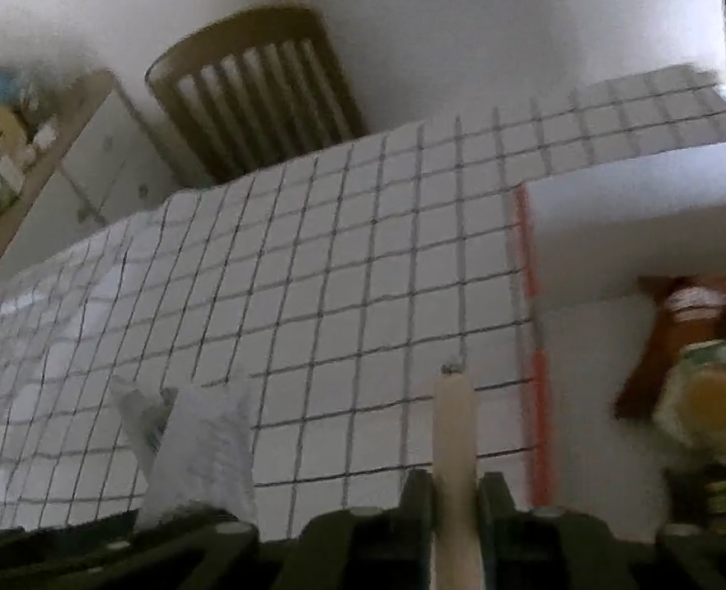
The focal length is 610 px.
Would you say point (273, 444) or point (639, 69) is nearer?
point (273, 444)

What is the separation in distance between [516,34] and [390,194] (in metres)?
0.786

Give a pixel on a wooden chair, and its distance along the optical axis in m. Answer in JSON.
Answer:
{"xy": [259, 86], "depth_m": 1.230}

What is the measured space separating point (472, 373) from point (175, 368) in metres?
0.266

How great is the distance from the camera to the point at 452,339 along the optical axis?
409mm

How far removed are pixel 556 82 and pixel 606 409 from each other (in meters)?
1.056

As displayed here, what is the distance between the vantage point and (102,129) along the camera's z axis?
1.175 metres

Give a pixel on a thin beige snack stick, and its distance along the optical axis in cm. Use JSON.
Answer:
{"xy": [454, 441], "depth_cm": 13.5}

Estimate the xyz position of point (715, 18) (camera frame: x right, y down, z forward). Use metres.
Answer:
(0.705, -0.599, 1.031)

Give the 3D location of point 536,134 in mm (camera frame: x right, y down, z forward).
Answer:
(152, -146, 521)

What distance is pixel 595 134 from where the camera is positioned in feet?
1.610

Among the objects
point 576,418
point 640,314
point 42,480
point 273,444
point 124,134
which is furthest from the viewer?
point 124,134

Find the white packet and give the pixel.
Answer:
(205, 449)

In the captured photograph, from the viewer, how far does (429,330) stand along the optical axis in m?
0.421

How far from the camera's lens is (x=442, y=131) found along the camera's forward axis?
58.2 cm

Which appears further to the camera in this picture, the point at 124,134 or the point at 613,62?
the point at 124,134

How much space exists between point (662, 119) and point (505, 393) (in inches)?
11.62

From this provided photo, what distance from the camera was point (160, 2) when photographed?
112.3 cm

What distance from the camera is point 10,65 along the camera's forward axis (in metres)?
1.212

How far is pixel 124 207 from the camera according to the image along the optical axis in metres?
1.200
